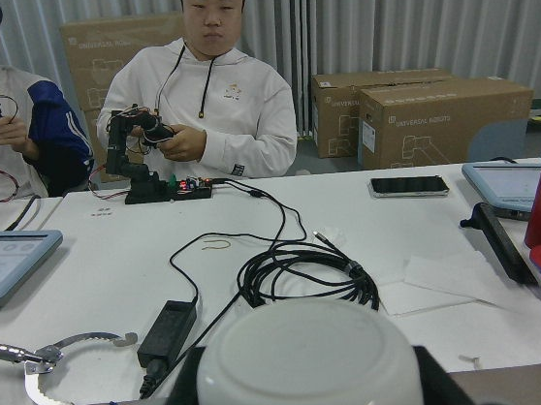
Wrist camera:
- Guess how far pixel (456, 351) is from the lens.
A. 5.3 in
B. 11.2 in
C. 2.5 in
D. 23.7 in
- D
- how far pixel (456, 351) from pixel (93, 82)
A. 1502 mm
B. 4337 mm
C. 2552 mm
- C
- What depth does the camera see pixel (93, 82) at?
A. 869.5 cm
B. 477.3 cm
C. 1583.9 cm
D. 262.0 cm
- D
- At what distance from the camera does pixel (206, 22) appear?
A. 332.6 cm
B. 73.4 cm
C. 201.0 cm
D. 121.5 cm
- D
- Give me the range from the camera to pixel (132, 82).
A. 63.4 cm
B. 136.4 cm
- B
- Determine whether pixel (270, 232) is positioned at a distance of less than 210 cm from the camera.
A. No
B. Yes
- B
